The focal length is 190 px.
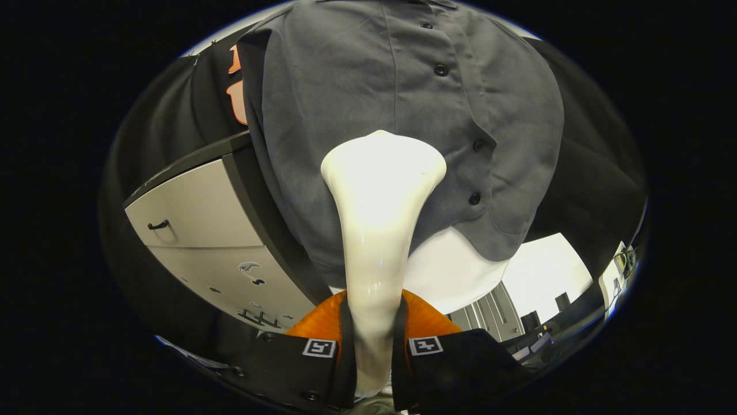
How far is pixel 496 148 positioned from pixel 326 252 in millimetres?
249

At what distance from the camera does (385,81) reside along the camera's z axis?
13.7cm

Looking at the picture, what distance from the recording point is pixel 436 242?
0.240 meters

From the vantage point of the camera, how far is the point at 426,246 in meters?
0.241

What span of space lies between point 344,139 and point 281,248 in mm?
190

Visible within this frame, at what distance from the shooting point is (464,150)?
173 millimetres

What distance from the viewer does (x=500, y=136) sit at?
167 millimetres

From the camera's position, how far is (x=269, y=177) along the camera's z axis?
18.8 centimetres

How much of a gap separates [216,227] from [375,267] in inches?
9.27

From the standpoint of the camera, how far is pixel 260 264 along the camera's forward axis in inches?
10.08

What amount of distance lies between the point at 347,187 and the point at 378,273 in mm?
71

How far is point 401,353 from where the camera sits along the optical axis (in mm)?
61

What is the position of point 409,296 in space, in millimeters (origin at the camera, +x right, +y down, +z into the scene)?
(26, 68, 124)

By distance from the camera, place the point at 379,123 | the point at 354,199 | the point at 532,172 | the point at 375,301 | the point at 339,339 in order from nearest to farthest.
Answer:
the point at 339,339 → the point at 375,301 → the point at 354,199 → the point at 379,123 → the point at 532,172

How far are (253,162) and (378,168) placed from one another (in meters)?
0.153

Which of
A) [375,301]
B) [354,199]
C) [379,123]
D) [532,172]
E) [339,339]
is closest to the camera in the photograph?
[339,339]

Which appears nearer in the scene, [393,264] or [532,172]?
[393,264]

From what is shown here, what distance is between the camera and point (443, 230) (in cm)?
23.2

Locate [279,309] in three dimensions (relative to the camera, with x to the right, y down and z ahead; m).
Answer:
(-0.258, 0.295, 0.409)

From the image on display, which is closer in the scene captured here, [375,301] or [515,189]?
[375,301]

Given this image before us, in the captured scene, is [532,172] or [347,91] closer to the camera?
[347,91]

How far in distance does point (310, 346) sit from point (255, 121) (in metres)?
0.228

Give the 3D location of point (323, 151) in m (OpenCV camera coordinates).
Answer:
(-0.049, -0.071, 0.169)
